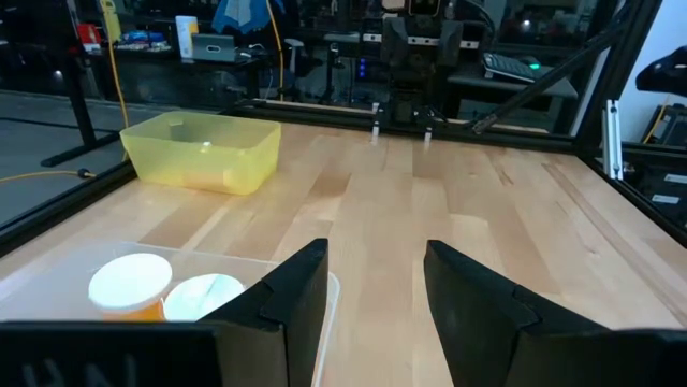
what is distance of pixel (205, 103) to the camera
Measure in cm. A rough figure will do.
336 centimeters
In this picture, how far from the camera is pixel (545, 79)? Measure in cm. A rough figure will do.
73 centimeters
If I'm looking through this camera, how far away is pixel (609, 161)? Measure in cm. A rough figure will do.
67 centimeters
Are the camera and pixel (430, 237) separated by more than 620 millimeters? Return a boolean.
false
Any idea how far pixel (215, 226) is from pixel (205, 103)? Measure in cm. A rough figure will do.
332 centimeters
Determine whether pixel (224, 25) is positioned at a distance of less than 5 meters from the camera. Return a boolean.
true
